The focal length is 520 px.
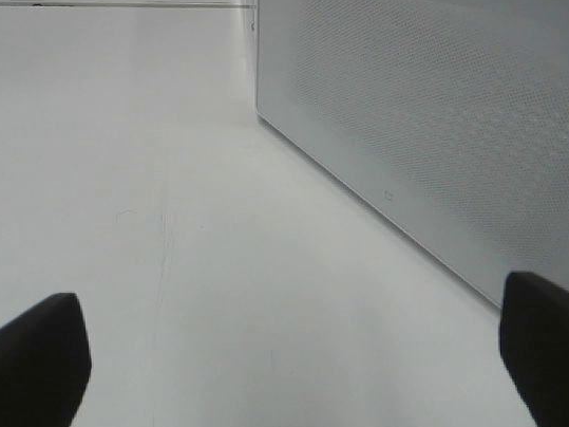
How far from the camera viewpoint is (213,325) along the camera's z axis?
394 millimetres

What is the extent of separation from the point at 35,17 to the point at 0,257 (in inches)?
14.11

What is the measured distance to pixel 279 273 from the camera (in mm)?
425

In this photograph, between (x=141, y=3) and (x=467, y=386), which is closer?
(x=467, y=386)

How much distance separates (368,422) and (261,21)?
1.081 feet

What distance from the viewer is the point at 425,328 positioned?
1.316ft

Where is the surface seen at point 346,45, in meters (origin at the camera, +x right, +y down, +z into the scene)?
(0.047, -0.126, 0.386)

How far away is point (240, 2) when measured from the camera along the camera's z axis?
2.260 feet

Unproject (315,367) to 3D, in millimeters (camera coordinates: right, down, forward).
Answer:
(22, 109, 377)

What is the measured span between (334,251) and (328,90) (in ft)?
0.442

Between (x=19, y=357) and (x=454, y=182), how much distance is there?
1.086ft

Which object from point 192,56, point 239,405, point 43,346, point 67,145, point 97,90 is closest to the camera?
point 43,346

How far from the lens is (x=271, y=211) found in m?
0.466

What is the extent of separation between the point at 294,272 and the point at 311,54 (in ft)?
0.585

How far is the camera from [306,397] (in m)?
0.363

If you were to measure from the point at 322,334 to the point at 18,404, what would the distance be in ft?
1.025

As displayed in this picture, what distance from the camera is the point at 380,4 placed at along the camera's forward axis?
1.129 feet

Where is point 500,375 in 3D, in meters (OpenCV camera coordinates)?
(0.156, 0.116, 0.380)

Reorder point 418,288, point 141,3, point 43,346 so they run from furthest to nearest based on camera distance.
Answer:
point 141,3
point 418,288
point 43,346

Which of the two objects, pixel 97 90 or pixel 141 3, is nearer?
pixel 97 90

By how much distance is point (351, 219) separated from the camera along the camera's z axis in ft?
1.524

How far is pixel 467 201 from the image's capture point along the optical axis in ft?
1.231

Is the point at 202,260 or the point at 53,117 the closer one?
the point at 202,260
